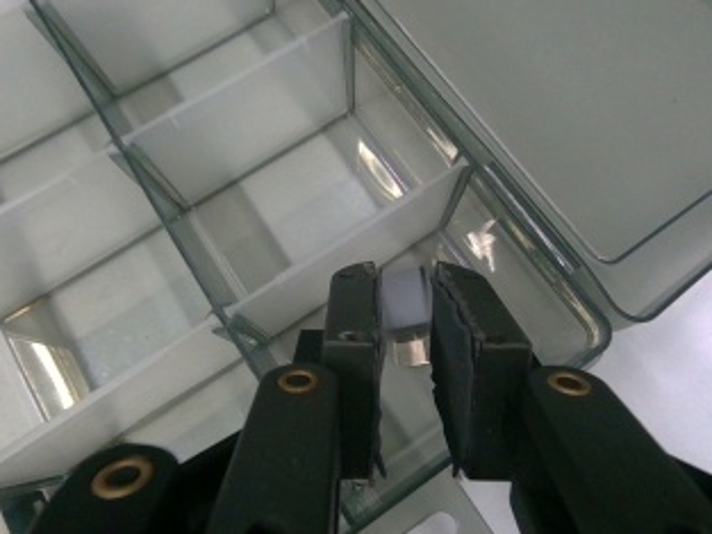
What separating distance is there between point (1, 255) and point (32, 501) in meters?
0.058

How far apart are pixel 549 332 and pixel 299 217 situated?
0.261ft

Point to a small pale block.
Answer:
[403, 301]

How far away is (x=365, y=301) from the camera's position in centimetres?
8.6

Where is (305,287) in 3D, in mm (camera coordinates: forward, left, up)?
(105, 11, -4)

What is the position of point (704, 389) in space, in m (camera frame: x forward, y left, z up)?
(0.137, -0.097, -0.034)

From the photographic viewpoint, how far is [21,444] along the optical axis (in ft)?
0.318

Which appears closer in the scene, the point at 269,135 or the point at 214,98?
the point at 214,98

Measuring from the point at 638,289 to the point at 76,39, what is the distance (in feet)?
0.564

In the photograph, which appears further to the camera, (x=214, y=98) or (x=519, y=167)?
(x=519, y=167)

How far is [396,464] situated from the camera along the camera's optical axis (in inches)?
5.14

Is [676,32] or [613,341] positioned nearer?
[613,341]

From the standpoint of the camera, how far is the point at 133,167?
0.112 m

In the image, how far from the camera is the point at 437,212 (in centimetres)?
13.2

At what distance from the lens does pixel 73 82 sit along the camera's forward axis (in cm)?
14.7

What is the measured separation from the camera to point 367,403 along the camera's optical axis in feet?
0.247

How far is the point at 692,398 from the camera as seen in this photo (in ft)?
0.447

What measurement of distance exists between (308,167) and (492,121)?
2.33 inches
